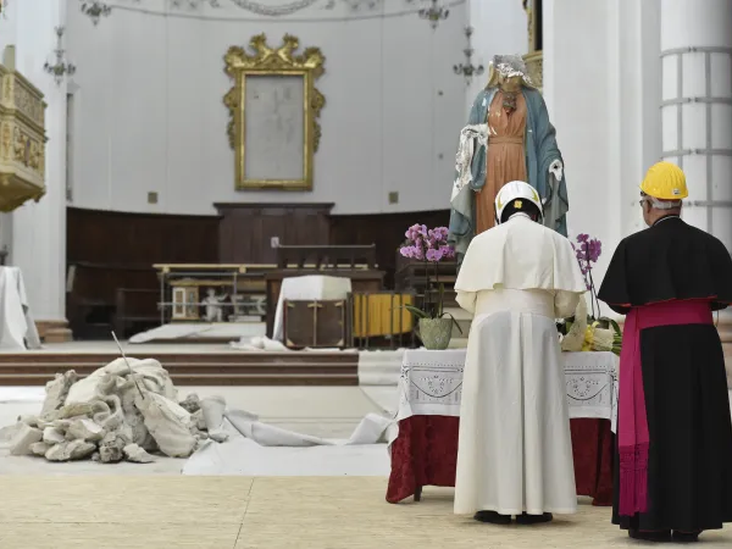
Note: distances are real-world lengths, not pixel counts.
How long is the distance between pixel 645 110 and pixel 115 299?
556 inches

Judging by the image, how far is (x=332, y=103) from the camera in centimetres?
2566

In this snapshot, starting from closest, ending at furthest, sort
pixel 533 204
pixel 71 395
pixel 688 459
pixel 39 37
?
pixel 688 459 < pixel 533 204 < pixel 71 395 < pixel 39 37

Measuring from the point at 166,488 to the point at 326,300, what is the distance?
993cm

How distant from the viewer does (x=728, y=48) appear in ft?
40.4

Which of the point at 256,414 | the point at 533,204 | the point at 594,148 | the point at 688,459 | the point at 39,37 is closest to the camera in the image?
the point at 688,459

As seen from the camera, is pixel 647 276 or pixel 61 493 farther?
pixel 61 493

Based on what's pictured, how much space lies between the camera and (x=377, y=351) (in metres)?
15.2

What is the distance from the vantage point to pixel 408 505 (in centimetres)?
569

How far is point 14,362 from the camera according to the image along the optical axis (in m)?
15.3

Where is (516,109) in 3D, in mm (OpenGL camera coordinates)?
(943, 1034, -6947)

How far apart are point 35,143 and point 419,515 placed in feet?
52.6

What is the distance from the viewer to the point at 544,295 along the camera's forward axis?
5.26 meters

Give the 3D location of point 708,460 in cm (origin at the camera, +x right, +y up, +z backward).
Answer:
(142, -77, -459)

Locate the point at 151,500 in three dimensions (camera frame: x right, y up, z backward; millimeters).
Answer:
(-1121, -1185, -5819)

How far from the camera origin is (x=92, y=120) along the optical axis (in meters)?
24.5

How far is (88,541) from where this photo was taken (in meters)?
4.72

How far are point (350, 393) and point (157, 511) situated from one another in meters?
7.76

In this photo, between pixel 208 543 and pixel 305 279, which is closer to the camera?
pixel 208 543

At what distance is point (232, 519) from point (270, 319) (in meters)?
12.5

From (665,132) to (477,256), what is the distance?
25.9ft

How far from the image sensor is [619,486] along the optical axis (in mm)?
4712

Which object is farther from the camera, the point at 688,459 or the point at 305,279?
the point at 305,279
